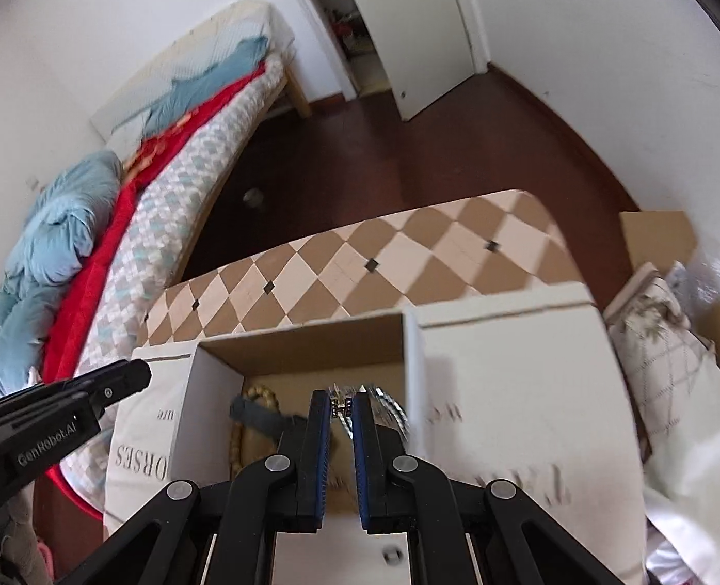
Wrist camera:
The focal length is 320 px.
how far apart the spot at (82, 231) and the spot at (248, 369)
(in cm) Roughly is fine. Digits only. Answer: 63
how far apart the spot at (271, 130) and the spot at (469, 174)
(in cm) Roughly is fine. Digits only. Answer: 147
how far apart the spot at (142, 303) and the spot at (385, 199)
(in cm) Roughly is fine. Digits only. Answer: 85
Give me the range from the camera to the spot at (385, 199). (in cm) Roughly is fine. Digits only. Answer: 109
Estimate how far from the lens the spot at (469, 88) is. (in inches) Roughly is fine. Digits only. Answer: 58
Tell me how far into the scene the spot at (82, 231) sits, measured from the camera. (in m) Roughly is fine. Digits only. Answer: 0.52
